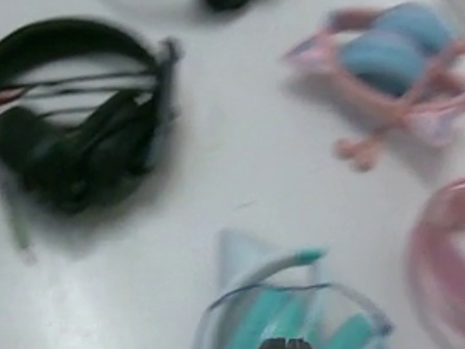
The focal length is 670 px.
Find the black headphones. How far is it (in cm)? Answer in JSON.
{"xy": [70, 166], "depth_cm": 48.5}
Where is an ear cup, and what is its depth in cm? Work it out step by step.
Pixel: (383, 59)
Edges: (352, 40), (416, 79)
Apparent size = sqrt((416 - 352)^2 + (79 - 40)^2) = 75 px
Real size: about 6.8 cm
Depth = focal length * real size / apparent size = 670 * 6.8 / 75 = 60.7 cm
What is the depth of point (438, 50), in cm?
62.3
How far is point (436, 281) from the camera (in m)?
0.54
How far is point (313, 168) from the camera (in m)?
0.61
